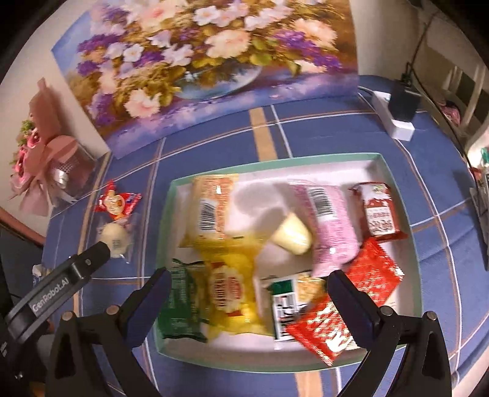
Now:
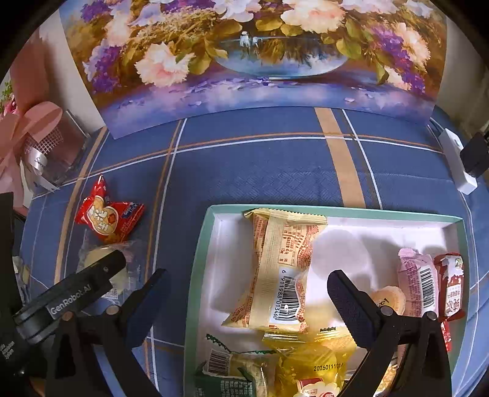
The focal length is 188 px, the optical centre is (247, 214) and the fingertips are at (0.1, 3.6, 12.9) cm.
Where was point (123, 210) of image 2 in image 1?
[127, 198]
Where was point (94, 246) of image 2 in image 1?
[108, 223]
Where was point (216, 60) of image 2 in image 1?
[175, 94]
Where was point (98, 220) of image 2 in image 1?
[111, 204]
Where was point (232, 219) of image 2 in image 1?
[187, 188]
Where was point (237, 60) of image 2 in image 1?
[188, 91]
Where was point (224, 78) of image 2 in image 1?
[183, 105]
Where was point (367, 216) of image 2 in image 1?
[273, 167]
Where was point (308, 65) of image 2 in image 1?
[234, 81]
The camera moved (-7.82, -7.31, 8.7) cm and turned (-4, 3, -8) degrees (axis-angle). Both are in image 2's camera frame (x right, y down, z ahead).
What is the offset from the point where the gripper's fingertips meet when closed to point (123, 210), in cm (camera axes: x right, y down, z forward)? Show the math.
Same point in image 1: (127, 198)
Lens distortion: too large to triangulate
Estimated depth ≈ 17.6 cm
Right of the camera ≈ -13.8 cm
Down from the camera ≈ -0.5 cm
From the fingertips = (right, down, depth) - fingertips = (-13.8, -0.5, 17.6) - (0.1, 3.6, 12.9) = (-13.9, -4.1, 4.7) cm
Between the fingers? no
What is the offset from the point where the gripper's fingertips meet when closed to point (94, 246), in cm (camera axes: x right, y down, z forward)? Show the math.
Same point in image 1: (108, 223)
Lens distortion: too large to triangulate
Estimated depth ≈ 16.5 cm
Right of the camera ≈ -18.1 cm
Down from the camera ≈ 3.7 cm
From the fingertips = (right, down, depth) - fingertips = (-18.1, 3.7, 16.5) - (0.1, 3.6, 12.9) = (-18.2, 0.1, 3.6) cm
Between the fingers? no
